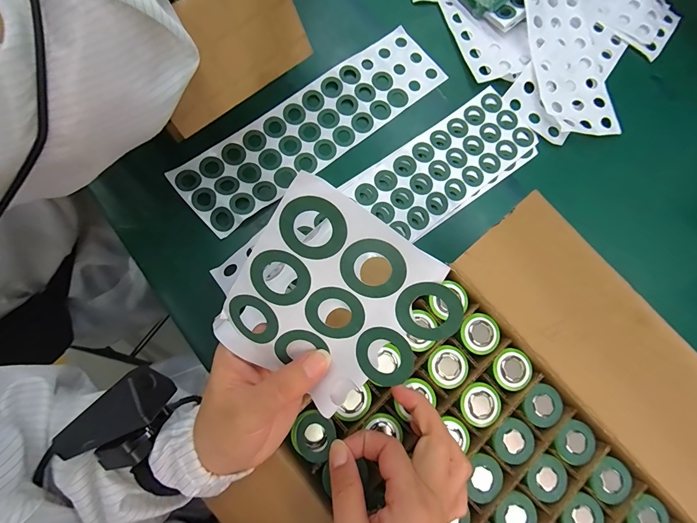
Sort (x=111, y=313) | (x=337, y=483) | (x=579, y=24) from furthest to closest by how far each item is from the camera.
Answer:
(x=111, y=313) > (x=579, y=24) > (x=337, y=483)

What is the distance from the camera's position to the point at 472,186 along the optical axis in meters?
0.45

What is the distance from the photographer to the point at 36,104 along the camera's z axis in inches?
8.74

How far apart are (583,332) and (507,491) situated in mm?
134

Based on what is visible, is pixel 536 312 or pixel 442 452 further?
pixel 536 312

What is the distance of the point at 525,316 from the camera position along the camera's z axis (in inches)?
10.45

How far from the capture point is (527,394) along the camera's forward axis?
0.860 feet

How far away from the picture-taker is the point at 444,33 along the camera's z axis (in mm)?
496

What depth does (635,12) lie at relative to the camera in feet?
1.65

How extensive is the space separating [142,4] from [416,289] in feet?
0.94

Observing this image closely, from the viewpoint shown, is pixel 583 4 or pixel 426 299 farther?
pixel 583 4

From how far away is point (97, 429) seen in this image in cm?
20.4

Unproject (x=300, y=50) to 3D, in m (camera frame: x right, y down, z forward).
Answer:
(-0.054, -0.235, 0.371)

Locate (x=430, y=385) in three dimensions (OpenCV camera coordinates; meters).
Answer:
(0.065, 0.098, 0.262)

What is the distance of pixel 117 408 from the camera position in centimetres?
20.2

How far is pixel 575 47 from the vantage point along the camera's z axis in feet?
1.60

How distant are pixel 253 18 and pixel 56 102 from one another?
0.659 feet

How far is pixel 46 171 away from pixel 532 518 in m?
0.45

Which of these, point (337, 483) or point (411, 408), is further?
point (411, 408)

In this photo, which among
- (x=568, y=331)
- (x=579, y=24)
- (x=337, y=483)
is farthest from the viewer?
(x=579, y=24)

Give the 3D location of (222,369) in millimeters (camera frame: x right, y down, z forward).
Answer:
(-76, 66, 202)

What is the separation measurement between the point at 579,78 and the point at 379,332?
53.9 centimetres

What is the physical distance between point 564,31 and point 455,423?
0.57 m
